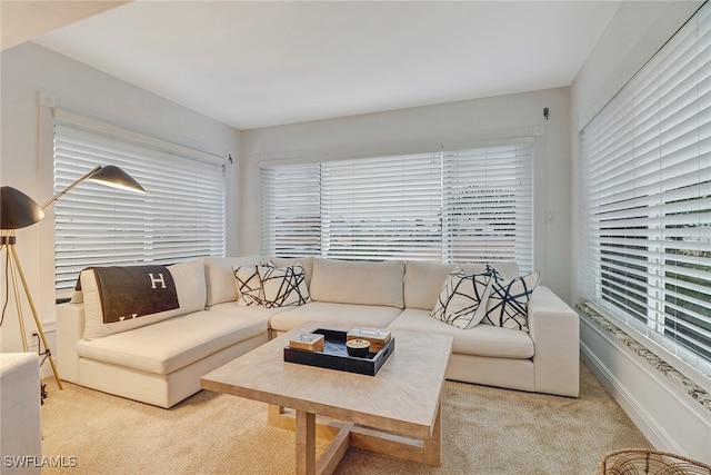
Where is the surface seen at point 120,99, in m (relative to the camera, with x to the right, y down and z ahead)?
(-2.08, -1.22, 2.88)

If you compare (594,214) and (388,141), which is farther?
(388,141)

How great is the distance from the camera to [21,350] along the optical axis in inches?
89.7

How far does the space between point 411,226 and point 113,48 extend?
2.95 meters

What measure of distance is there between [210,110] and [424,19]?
256cm

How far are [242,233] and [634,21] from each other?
4156 millimetres

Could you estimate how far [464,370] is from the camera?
2.34 m

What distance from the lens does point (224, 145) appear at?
407 cm

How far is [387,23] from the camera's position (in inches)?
83.6

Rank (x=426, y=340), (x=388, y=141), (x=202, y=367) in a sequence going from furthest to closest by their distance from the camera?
(x=388, y=141) → (x=202, y=367) → (x=426, y=340)

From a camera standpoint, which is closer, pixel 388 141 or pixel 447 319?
pixel 447 319

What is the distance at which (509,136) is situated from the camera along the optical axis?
10.4 feet

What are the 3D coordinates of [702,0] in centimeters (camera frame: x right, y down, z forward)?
(138, -94, 129)

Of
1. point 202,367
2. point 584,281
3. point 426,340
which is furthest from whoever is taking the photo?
point 584,281

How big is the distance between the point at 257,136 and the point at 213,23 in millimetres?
2162

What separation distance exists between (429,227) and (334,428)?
2.30 m

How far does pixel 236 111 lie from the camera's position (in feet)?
12.0

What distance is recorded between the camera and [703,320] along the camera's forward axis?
1.33m

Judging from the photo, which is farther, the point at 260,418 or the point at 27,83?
the point at 27,83

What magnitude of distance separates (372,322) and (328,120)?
97.4 inches

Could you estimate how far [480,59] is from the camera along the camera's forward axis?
256 cm

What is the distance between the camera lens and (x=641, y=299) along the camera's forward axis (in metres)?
1.88

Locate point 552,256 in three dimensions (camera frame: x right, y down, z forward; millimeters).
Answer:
(1882, 180, 3107)
